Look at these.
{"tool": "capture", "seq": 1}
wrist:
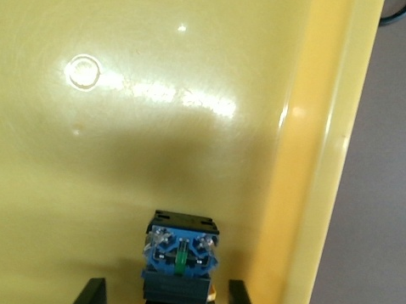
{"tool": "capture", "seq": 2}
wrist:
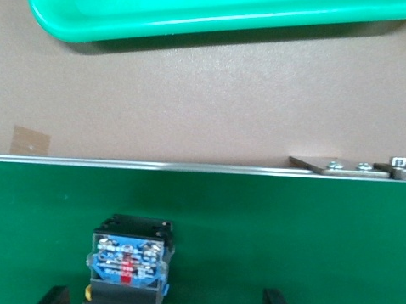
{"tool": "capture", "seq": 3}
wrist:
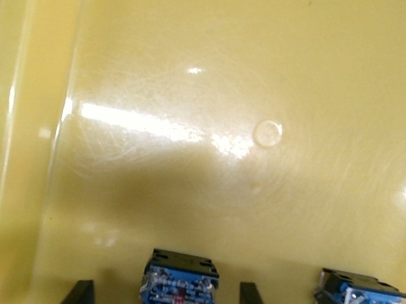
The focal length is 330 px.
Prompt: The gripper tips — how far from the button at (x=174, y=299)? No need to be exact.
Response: About 11 mm.

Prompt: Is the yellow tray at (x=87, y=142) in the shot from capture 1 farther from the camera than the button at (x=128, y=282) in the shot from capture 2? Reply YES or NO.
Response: YES.

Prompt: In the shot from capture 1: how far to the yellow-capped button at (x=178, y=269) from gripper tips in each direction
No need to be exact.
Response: Right: 5 mm, up: 15 mm, back: 1 mm.

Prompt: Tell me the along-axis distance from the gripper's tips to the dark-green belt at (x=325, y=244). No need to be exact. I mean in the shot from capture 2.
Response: About 6 mm.

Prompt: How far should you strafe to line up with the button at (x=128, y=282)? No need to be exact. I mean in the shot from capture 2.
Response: Left: 17 mm.

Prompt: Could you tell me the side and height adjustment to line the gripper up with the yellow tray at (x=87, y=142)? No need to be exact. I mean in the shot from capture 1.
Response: Left: 43 mm, up: 76 mm.

